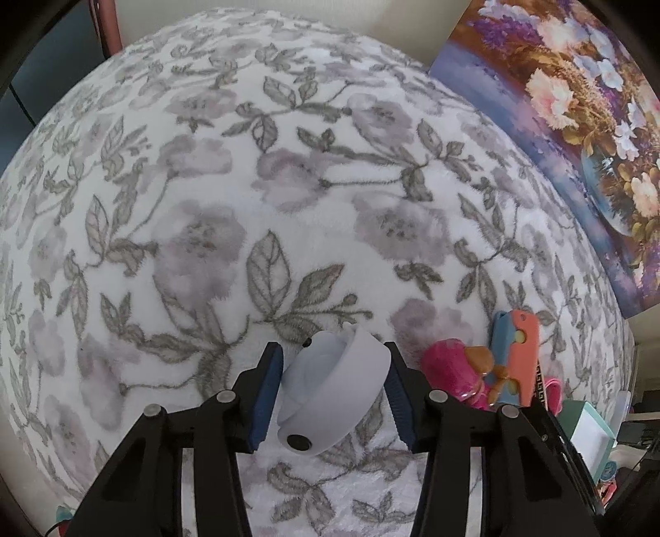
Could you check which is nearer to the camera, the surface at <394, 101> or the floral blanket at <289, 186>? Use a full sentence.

Out of the surface at <394, 101> and the floral blanket at <289, 186>, closest to the camera is the floral blanket at <289, 186>.

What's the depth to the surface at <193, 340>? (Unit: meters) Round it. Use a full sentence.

The surface at <193, 340> sits 0.13 m from the camera.

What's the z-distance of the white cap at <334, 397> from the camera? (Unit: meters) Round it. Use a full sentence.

The z-distance from the camera to the white cap at <334, 397> is 0.08 m.

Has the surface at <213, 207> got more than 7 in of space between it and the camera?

no

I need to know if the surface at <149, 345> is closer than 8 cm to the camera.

no

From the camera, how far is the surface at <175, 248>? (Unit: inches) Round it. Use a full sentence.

In camera coordinates, the surface at <175, 248> has a depth of 5 in.

